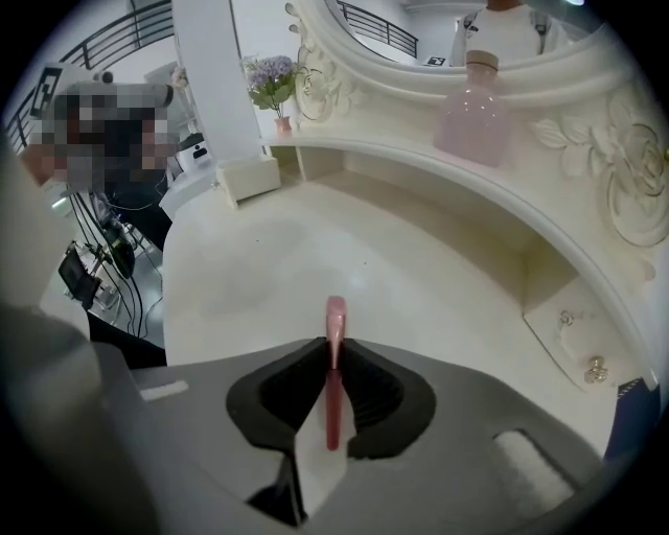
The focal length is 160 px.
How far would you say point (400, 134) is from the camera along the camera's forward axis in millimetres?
188

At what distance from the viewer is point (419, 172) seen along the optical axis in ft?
0.686

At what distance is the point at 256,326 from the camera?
119 millimetres

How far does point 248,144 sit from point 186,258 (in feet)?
2.565

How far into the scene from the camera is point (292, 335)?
112 mm

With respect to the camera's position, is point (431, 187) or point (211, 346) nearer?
point (211, 346)

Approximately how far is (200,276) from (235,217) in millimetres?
127

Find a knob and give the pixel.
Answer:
[596,368]

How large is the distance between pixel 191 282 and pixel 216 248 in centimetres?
6.0

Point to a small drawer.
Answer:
[249, 178]

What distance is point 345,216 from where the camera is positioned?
20.4 cm

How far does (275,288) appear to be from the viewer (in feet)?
0.466

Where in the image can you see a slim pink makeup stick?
[335, 313]

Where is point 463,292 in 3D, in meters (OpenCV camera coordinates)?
(0.116, 0.026, 0.117)

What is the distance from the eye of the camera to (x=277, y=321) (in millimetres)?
121

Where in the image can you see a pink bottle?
(476, 115)

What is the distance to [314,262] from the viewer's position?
15.8cm

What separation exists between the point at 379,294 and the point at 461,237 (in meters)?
0.130

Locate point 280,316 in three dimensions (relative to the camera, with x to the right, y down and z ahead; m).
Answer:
(-0.044, 0.044, 0.124)

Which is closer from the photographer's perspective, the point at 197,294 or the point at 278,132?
the point at 197,294

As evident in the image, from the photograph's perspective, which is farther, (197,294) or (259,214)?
(259,214)
